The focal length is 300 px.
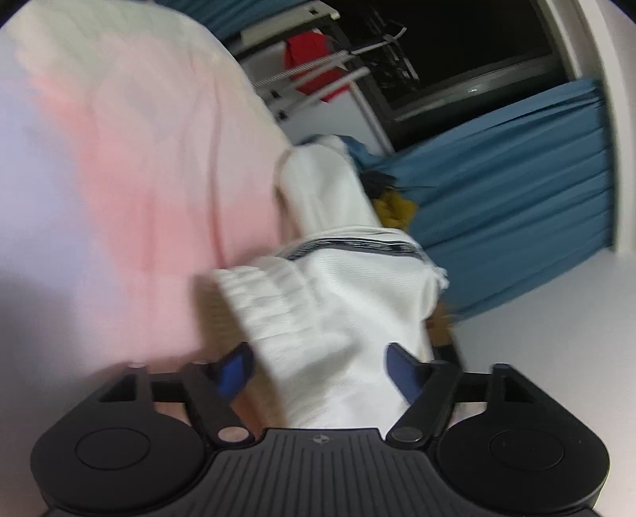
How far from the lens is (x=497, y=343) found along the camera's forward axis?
5.864ft

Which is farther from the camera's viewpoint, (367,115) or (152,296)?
(367,115)

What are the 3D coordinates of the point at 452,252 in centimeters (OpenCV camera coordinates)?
(84.9, -15.9, 177.4)

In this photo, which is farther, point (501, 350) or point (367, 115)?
point (501, 350)

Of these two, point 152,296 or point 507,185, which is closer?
point 152,296

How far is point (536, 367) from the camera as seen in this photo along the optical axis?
1.52m

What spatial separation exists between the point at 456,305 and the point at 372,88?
5.101 ft

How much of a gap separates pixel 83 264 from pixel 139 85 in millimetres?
159

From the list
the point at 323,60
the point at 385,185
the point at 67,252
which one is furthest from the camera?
the point at 385,185

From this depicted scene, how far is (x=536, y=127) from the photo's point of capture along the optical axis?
1.25 meters

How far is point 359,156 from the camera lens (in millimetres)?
1368

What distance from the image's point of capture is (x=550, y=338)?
1569 millimetres

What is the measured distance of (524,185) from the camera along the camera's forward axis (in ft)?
4.82

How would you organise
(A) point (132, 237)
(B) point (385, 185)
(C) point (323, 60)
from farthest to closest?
(B) point (385, 185) → (C) point (323, 60) → (A) point (132, 237)

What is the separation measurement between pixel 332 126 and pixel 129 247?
1.57 meters

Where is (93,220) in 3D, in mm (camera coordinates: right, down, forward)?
(-122, -31, 124)

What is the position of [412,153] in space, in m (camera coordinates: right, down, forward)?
(0.474, -0.634, 1.391)

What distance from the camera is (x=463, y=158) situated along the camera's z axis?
4.682 feet

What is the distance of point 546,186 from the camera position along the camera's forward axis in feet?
4.79

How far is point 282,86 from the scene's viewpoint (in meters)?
1.24

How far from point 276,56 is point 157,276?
5.182 feet

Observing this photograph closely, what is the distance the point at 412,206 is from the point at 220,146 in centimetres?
132.5

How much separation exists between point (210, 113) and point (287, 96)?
4.057 ft
